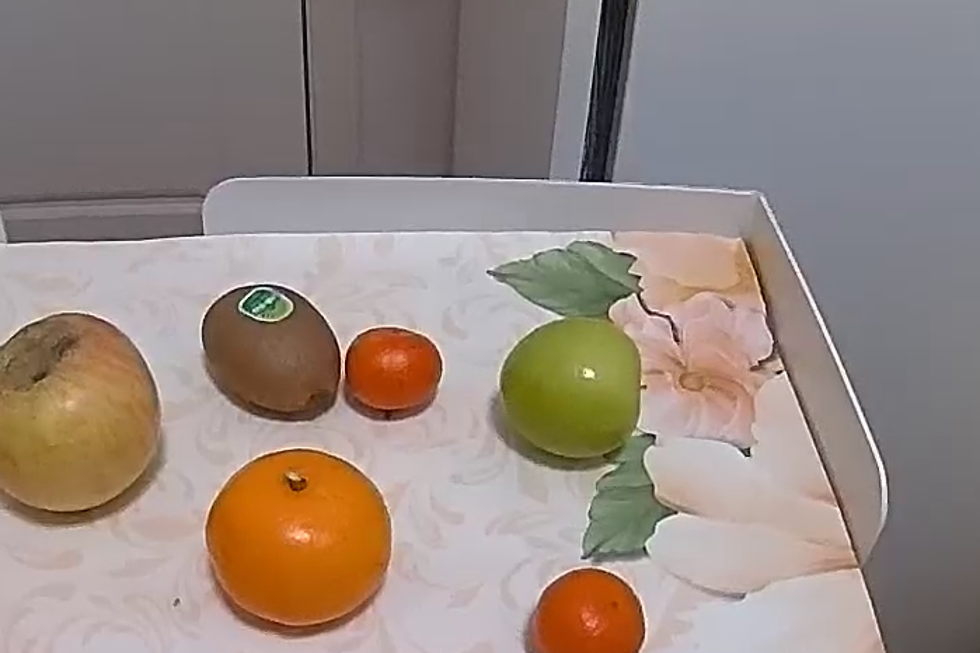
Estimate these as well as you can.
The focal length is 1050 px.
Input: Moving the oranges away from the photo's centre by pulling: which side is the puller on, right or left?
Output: left
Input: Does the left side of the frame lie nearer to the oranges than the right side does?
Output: yes
